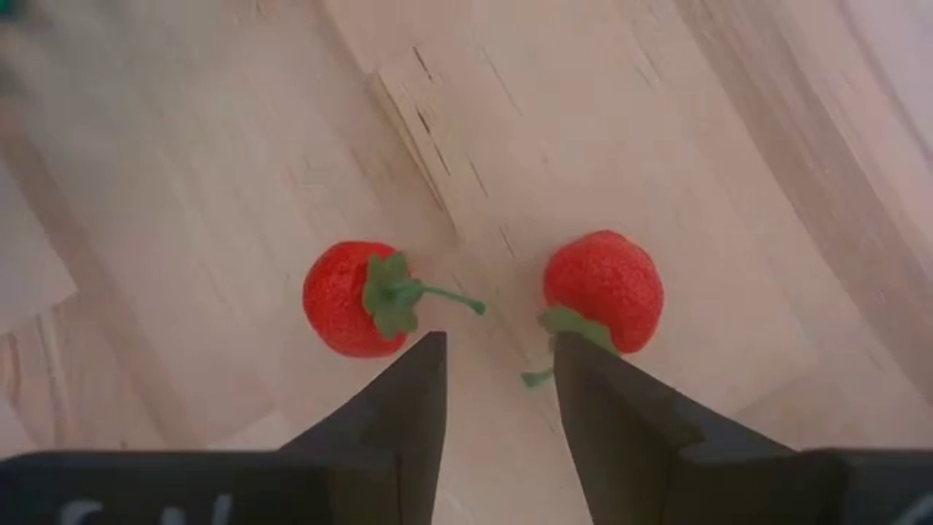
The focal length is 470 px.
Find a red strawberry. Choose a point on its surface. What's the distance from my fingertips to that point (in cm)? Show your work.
Where the fingertips would meet: at (507, 346), depth ~ 10.9 cm
Red strawberry: at (360, 298), depth ~ 14.4 cm
Ahead = object depth - fingertip depth = 14.4 - 10.9 = 3.5 cm
Right of the fingertips ~ -4.1 cm
Down from the fingertips ~ -0.9 cm
Straight-line distance = sqrt(ahead**2 + right**2 + down**2) = sqrt(3.5**2 + (-4.1)**2 + (-0.9)**2) = 5.5 cm
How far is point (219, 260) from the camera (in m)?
0.18
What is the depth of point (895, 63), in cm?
17.0
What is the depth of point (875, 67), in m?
0.17
